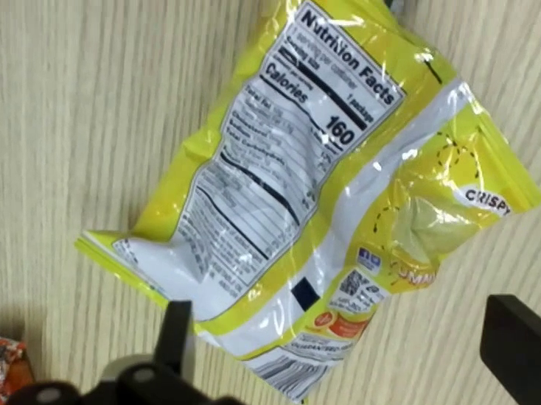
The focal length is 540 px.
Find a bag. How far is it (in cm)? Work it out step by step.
Pixel: (289, 196)
Edge pixels: (213, 109), (423, 287)
Span in the image = sqrt((423 - 213)^2 + (287 - 109)^2) = 275 px
Physical span: about 10.6 cm
Distance from the camera = focal length * physical span / span in the image = 540 * 10.6 / 275 = 20.8 cm
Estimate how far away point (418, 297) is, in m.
0.25
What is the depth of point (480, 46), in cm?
21.3
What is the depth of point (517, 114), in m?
0.22
